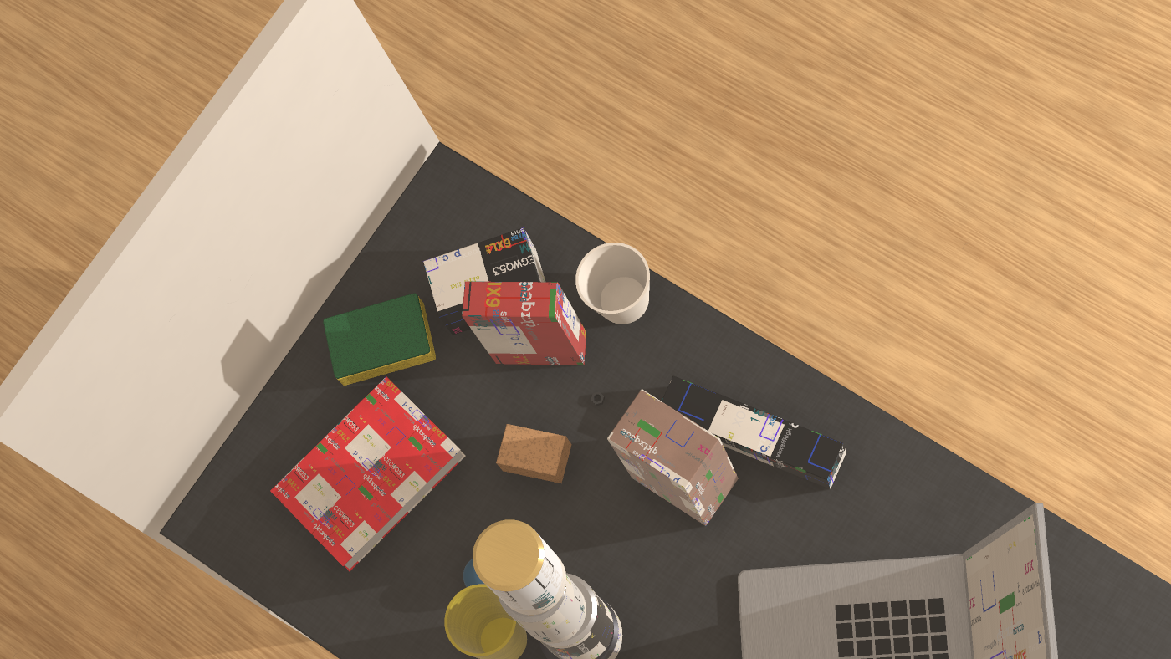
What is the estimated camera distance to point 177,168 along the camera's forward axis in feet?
7.59

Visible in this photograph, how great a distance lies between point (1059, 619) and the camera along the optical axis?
96.57 inches

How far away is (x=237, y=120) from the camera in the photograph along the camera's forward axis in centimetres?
235.4

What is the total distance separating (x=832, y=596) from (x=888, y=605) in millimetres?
58

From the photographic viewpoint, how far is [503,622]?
254.7 cm

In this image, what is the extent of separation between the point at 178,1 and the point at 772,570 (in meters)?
1.58

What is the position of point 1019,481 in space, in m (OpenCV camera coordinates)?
(0.576, 0.202, 3.202)

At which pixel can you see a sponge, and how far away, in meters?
[379,339], 2.635 meters

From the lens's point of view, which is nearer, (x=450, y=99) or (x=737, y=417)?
(x=737, y=417)

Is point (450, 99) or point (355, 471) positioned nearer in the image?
point (355, 471)

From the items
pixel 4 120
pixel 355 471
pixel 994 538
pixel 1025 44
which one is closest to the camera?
pixel 994 538

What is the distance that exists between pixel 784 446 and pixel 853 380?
78.5 centimetres

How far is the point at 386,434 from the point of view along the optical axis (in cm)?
260.7

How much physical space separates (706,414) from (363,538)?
39.1cm

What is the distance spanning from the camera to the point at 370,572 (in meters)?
2.59

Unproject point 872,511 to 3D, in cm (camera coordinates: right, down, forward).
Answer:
(30.0, 19.0, 251.9)

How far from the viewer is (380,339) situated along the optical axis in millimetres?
2635

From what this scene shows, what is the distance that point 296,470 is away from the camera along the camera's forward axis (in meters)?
2.61
